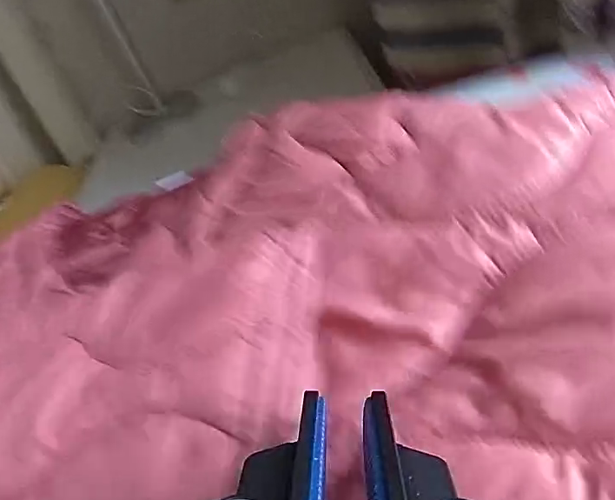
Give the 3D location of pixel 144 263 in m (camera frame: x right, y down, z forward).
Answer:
(-0.089, 0.007, 0.282)

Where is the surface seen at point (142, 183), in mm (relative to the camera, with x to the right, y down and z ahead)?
(-262, -108, 815)

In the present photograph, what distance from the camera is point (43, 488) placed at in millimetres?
157

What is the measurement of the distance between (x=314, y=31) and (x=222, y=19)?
0.184 metres

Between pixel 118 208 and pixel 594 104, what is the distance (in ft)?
1.058

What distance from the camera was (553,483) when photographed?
0.110 meters

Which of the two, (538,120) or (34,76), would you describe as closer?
(538,120)

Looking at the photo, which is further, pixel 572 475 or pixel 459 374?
pixel 459 374

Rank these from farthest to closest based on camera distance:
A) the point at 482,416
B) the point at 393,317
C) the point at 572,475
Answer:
the point at 393,317, the point at 482,416, the point at 572,475

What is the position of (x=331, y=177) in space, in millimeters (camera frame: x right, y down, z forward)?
(12, -37, 272)

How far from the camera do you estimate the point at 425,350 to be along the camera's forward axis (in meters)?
0.161

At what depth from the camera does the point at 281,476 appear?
0.282 ft

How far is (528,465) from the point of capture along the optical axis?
0.381 feet

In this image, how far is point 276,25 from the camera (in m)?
0.988

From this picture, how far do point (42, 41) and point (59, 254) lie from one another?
2.629ft

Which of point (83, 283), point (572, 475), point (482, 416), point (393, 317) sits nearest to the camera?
point (572, 475)

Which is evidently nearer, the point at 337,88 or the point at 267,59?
the point at 337,88

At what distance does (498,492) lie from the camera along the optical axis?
0.373 ft

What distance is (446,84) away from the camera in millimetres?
717

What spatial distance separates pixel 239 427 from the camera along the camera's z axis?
0.151 metres

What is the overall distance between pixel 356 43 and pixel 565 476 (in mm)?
952

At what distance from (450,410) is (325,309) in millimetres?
60

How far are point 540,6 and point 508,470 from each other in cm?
54.5
